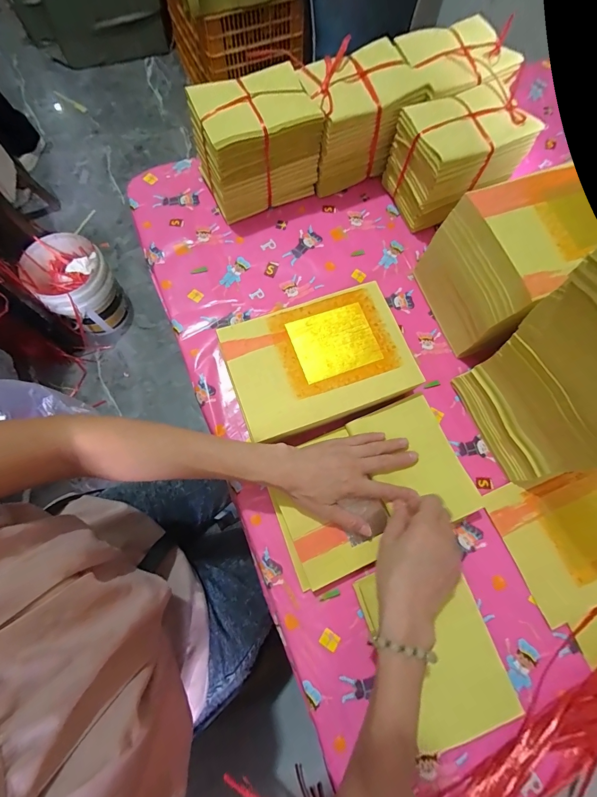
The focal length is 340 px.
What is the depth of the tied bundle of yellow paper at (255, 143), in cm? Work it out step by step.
Endpoints: (249, 74), (280, 205)
Real size ≈ 21.2 cm
Size in the image = √((280 − 249)² + (205 − 74)²) = 135 px
Distance = focal length × real size ÷ size in the image = 340 × 21.2 ÷ 135 = 53.4 cm
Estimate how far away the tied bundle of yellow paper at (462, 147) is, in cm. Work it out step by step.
Endpoints: (399, 211), (539, 119)
Real size ≈ 26.4 cm
Size in the image = √((539 − 399)² + (211 − 119)²) = 168 px
Distance = focal length × real size ÷ size in the image = 340 × 26.4 ÷ 168 = 53.4 cm
